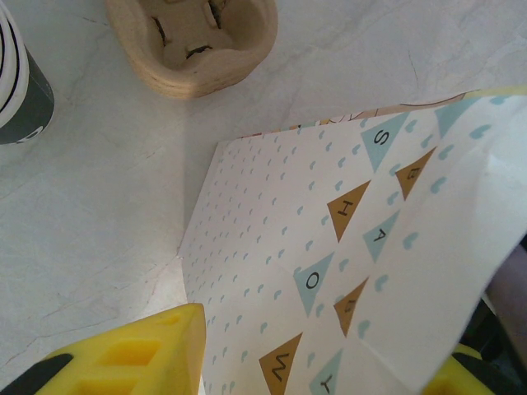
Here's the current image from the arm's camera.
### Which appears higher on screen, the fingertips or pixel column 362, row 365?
In the image, the fingertips appear higher than pixel column 362, row 365.

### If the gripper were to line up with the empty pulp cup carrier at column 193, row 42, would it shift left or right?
Going by the photo, left.

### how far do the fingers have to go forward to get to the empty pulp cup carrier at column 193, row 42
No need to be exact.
8 inches from the fingertips.

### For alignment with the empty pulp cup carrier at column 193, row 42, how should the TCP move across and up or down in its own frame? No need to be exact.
Move the gripper 2 inches left and 3 inches up.

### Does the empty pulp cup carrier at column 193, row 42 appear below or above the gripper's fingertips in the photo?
In the photo, the empty pulp cup carrier at column 193, row 42 is above the gripper's fingertips.

